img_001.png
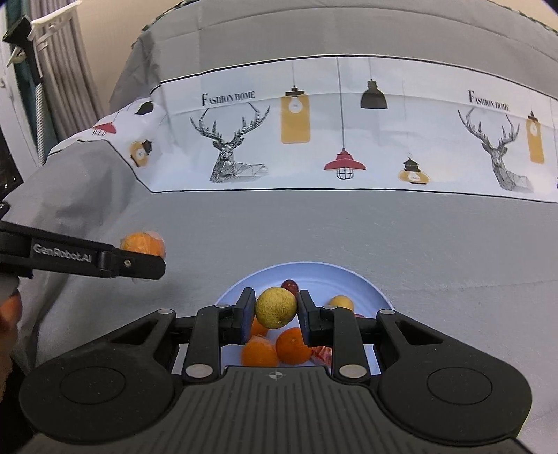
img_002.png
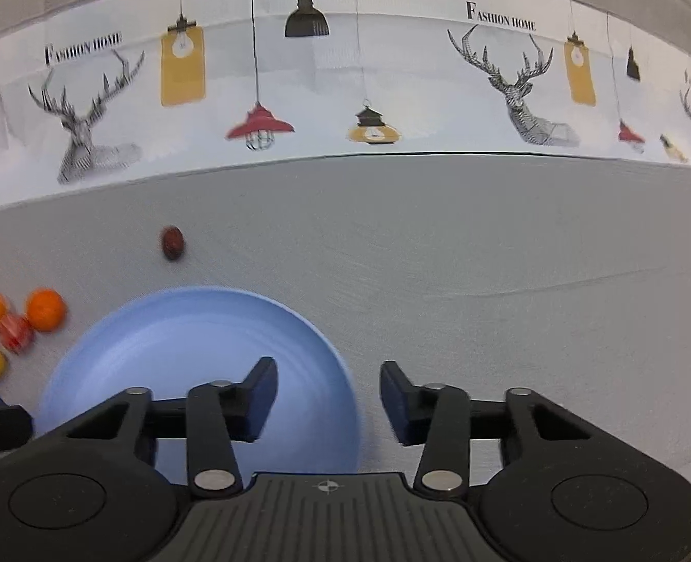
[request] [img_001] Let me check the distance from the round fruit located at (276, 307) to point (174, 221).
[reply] 37.4 centimetres.
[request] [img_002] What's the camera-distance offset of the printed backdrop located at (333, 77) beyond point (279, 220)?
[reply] 10.4 centimetres.
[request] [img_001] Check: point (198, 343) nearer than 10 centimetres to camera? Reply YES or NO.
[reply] YES.
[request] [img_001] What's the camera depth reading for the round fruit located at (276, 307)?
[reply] 12.4 centimetres.
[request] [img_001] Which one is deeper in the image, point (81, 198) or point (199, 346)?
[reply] Point (81, 198).
